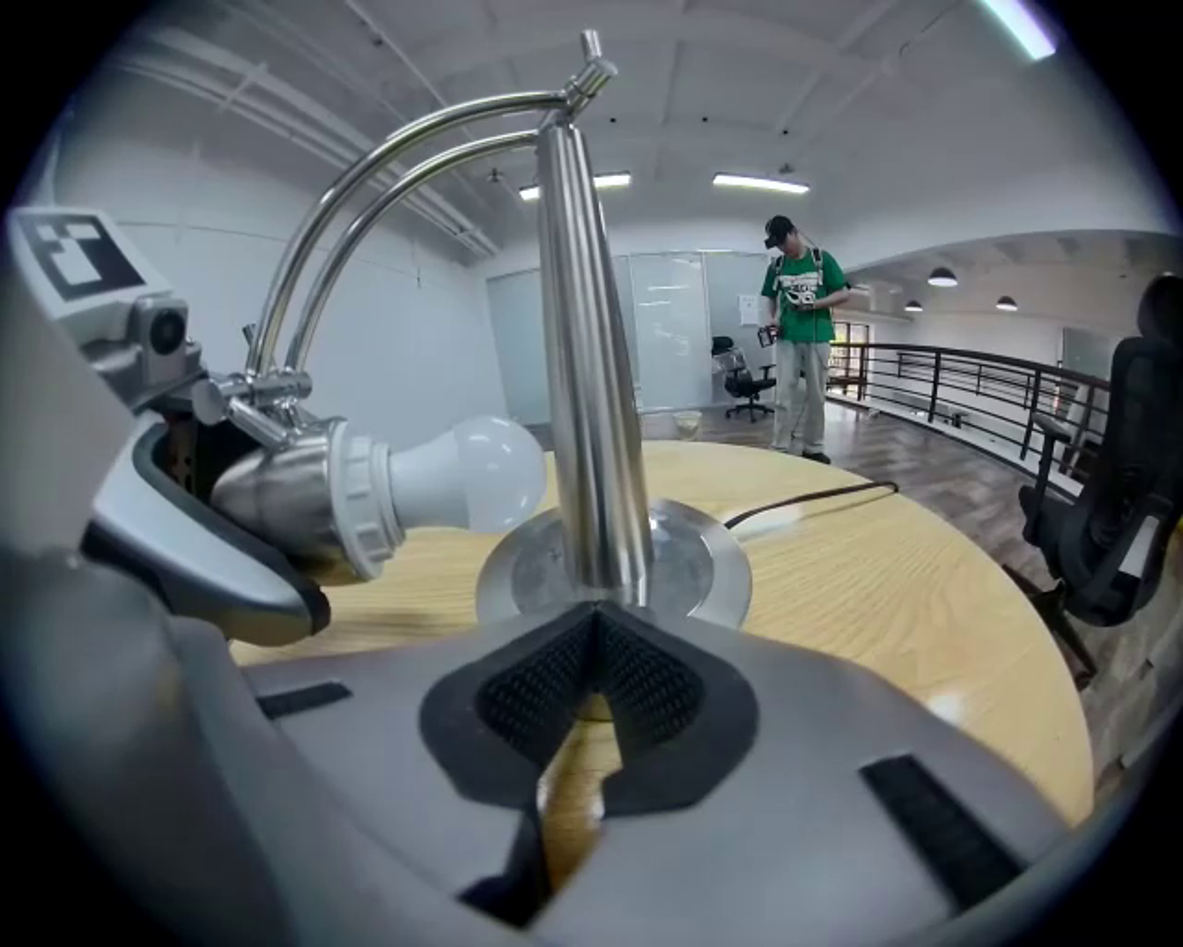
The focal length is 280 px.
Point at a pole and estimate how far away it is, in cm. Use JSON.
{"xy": [594, 409], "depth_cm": 11.0}
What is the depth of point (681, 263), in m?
3.557
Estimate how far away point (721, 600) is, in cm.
11.0
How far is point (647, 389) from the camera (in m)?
4.275
